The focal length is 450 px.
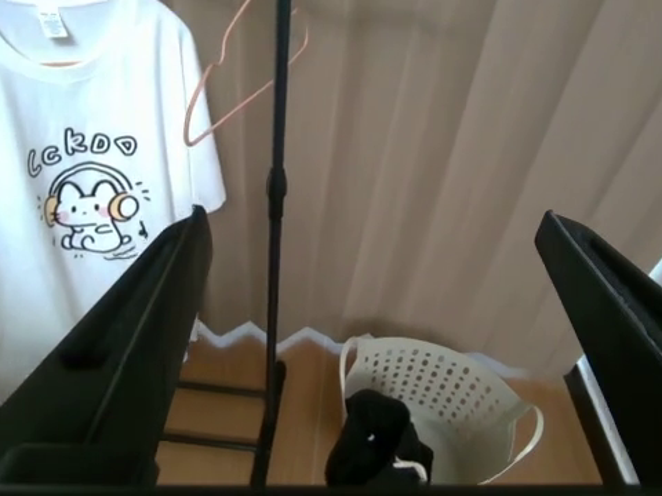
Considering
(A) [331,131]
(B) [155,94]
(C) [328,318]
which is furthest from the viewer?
(C) [328,318]

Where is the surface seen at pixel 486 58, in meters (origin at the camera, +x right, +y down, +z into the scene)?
(0.303, -0.369, 0.856)

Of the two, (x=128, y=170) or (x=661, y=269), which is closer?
(x=128, y=170)

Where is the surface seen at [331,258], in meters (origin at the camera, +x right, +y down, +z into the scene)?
(0.005, 0.030, 1.287)

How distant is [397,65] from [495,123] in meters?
0.250

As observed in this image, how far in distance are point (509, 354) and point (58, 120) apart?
1.424 metres

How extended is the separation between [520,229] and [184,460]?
107.5 centimetres

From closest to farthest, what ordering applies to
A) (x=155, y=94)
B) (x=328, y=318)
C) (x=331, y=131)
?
(x=155, y=94) → (x=331, y=131) → (x=328, y=318)

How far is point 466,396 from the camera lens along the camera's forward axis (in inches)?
46.97

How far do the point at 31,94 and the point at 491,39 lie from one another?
2.548 ft

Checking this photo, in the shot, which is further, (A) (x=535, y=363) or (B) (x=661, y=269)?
(A) (x=535, y=363)

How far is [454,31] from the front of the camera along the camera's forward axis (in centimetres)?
82.9

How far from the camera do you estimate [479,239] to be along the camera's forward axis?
117.4cm

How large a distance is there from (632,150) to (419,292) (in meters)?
0.640

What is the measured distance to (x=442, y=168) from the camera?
40.76 inches

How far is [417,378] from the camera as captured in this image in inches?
48.68

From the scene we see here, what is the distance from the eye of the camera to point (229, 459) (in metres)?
1.197

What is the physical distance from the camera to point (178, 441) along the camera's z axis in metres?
1.213

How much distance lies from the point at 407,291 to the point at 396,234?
0.215 meters

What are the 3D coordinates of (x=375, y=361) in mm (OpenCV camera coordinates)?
(120, 299, 1171)

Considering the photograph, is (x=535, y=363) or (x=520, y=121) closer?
(x=520, y=121)

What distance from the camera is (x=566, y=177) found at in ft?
3.383

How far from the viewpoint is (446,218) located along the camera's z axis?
3.711 feet
